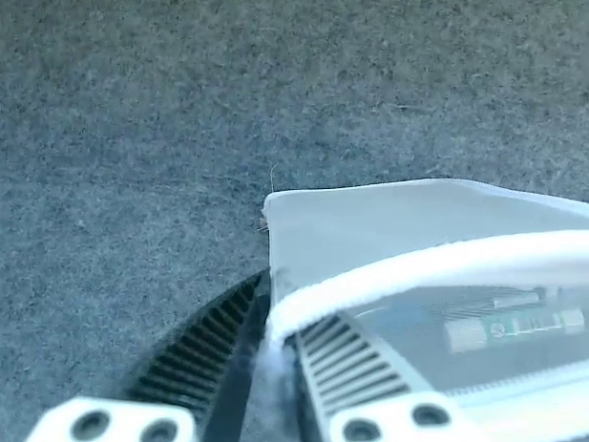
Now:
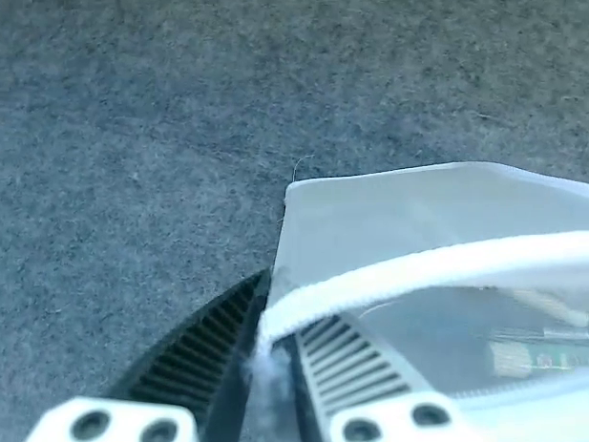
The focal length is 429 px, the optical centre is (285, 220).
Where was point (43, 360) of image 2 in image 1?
[20, 420]
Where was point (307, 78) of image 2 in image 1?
[231, 100]
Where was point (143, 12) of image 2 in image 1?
[65, 67]
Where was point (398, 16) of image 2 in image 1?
[306, 28]
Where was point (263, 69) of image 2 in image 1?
[188, 99]
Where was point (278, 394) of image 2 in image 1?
moved
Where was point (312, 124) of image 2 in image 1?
[242, 143]
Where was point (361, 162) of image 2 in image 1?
[294, 171]
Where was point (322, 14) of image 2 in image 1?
[235, 38]
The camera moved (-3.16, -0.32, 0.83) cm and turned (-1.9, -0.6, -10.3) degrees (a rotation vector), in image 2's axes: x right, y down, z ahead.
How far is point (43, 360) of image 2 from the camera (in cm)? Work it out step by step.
In image 1: (20, 420)
Lens distortion: small
Without the rotation = (20, 420) rotated by (1.9, 0.6, 10.3) degrees = (0, 353)
Shift in x = 0 − 43 = -43 px
Pixels from centre = 0 − 285 = -285 px
Depth = (focal length × move right − pixels from centre × move ahead) ÷ shift = (429 × (-3.16) − (-285) × 0.83) ÷ (-43) = (-1355.64 − (-236.55)) ÷ (-43) = -1119.09 ÷ (-43) = 26.0 cm
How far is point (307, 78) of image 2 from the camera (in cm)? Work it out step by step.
In image 1: (231, 100)
Lens distortion: small
Without the rotation = (231, 100) rotated by (1.9, 0.6, 10.3) degrees = (259, 77)
Shift in x = 259 − 307 = -48 px
Pixels from centre = 259 − 285 = -26 px
Depth = (focal length × move right − pixels from centre × move ahead) ÷ shift = (429 × (-3.16) − (-26) × 0.83) ÷ (-48) = (-1355.64 − (-21.58)) ÷ (-48) = -1334.06 ÷ (-48) = 27.8 cm
